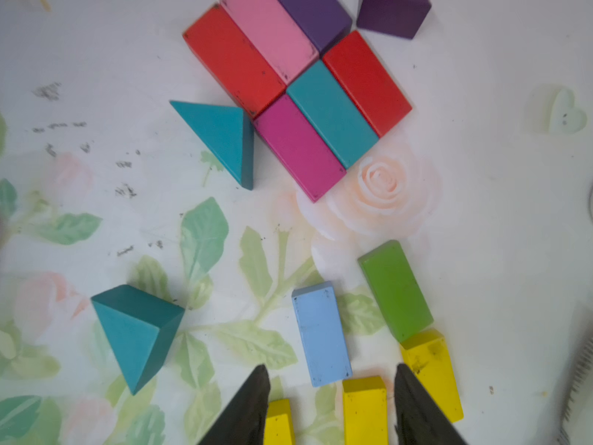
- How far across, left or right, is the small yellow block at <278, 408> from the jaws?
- 3.7 cm to the left.
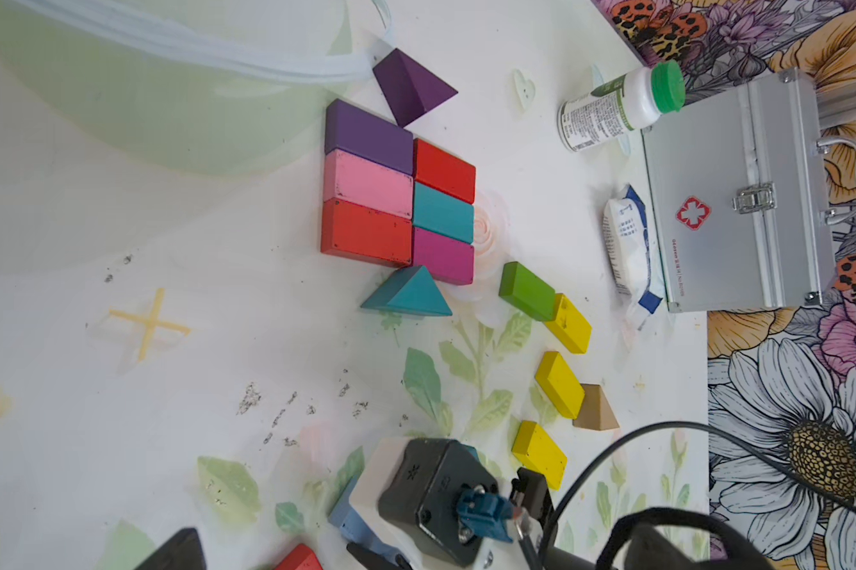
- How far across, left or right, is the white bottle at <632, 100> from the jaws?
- 19.5 cm to the right.
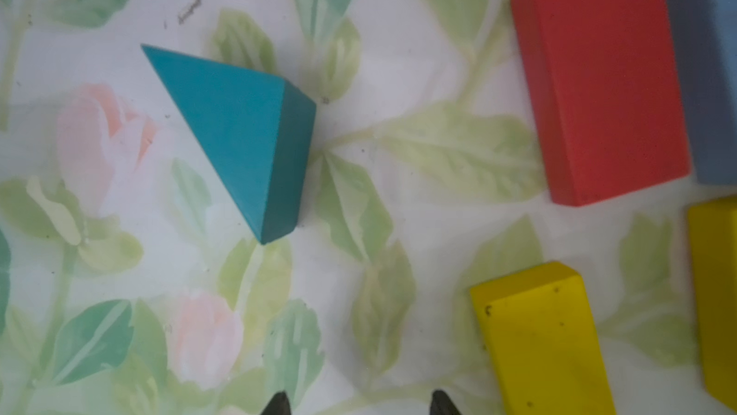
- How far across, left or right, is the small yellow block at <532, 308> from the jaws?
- 5.3 cm to the right.
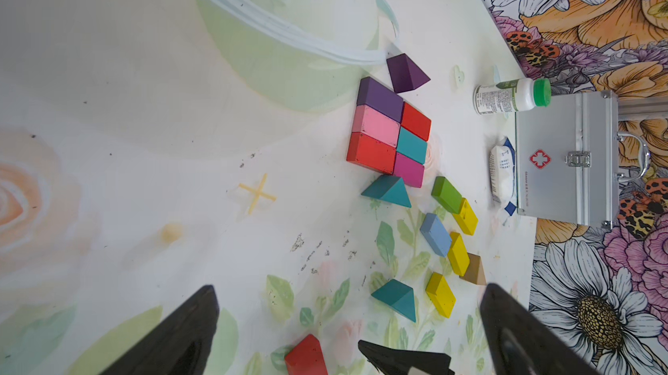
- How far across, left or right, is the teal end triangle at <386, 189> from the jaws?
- 3.6 cm to the right.
